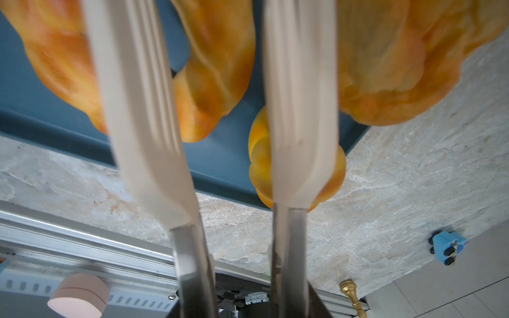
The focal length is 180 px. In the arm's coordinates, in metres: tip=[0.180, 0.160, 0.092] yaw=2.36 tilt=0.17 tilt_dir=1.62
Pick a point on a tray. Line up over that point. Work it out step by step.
Tray: pixel (39, 120)
Spot straight below the gripper: (232, 180)
Gap right in the image ≈ -0.121 m
Gap up in the image ≈ 0.057 m
Image right, in the arm's axes = (cos(yaw), sin(yaw)) = (cos(2.36), sin(2.36)) = (-0.710, 0.704)
Image up, in the arm's axes = (-sin(yaw), cos(yaw)) = (-0.704, -0.710)
Move = gap right × image right + gap up × image up = -0.121 × (-0.710, 0.704) + 0.057 × (-0.704, -0.710) = (0.046, -0.126) m
Goal = tip + move = (0.180, 0.160) + (0.046, -0.126) = (0.226, 0.034) m
Distance to move = √(0.046² + (-0.126)²) = 0.134 m
Lined up before the move (within 0.02 m)? 0.134 ≥ 0.02, so no
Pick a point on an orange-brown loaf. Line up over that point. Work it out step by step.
Orange-brown loaf: pixel (258, 146)
Spot straight below the gripper: (232, 180)
Gap right in the image ≈ 0.017 m
Gap up in the image ≈ 0.041 m
Image right, in the arm's axes = (cos(yaw), sin(yaw)) = (cos(2.36), sin(2.36)) = (-0.710, 0.704)
Image up, in the arm's axes = (-sin(yaw), cos(yaw)) = (-0.704, -0.710)
Move = gap right × image right + gap up × image up = 0.017 × (-0.710, 0.704) + 0.041 × (-0.704, -0.710) = (-0.041, -0.017) m
Goal = tip + move = (0.180, 0.160) + (-0.041, -0.017) = (0.139, 0.143) m
Distance to move = √((-0.041)² + (-0.017)²) = 0.044 m
Lined up before the move (within 0.02 m)? 0.044 ≥ 0.02, so no
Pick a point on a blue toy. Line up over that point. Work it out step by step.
Blue toy: pixel (448, 243)
Spot straight below the gripper: (232, 180)
Gap right in the image ≈ 0.300 m
Gap up in the image ≈ -0.123 m
Image right, in the arm's axes = (cos(yaw), sin(yaw)) = (cos(2.36), sin(2.36)) = (-0.710, 0.704)
Image up, in the arm's axes = (-sin(yaw), cos(yaw)) = (-0.704, -0.710)
Move = gap right × image right + gap up × image up = 0.300 × (-0.710, 0.704) + (-0.123) × (-0.704, -0.710) = (-0.126, 0.299) m
Goal = tip + move = (0.180, 0.160) + (-0.126, 0.299) = (0.054, 0.459) m
Distance to move = √((-0.126)² + 0.299²) = 0.324 m
Lined up before the move (within 0.02 m)? 0.324 ≥ 0.02, so no
